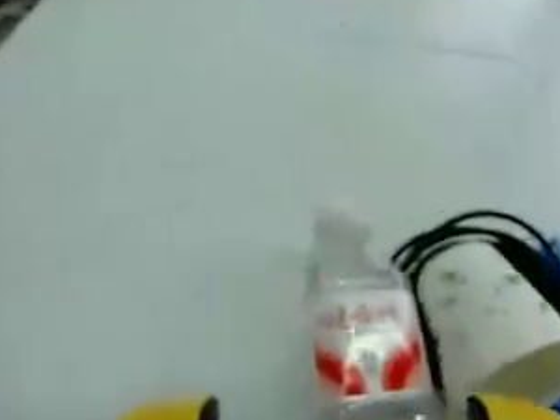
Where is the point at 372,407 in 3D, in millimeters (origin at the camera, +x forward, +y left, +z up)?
(136, -34, -76)

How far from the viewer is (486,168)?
0.991ft

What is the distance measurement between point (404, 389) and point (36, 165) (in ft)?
1.013

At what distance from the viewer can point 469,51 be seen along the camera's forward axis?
44.4 centimetres

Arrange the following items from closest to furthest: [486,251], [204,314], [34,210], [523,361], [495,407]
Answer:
[495,407]
[523,361]
[486,251]
[204,314]
[34,210]

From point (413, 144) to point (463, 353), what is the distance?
21.3cm

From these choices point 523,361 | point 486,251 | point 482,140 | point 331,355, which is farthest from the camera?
point 482,140

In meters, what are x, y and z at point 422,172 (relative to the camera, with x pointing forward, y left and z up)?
(0.293, -0.110, 0.030)

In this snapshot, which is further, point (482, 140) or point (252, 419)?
point (482, 140)

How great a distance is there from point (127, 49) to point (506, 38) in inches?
21.02

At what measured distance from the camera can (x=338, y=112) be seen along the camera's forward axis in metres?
0.333

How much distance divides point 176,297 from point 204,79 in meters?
0.220

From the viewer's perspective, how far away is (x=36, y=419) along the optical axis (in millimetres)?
167

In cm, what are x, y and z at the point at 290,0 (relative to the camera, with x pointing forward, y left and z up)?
(49.2, -0.5, 28.7)

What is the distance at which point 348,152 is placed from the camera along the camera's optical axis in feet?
0.990

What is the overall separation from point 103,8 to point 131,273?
1.457 feet

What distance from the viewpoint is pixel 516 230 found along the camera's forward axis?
262mm

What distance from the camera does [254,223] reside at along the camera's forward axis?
0.255m

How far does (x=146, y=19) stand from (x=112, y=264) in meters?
0.355

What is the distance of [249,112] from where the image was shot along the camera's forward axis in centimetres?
32.6

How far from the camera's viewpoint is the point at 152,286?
0.224 metres

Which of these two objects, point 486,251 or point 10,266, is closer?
point 486,251

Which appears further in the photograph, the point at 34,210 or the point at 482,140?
the point at 482,140
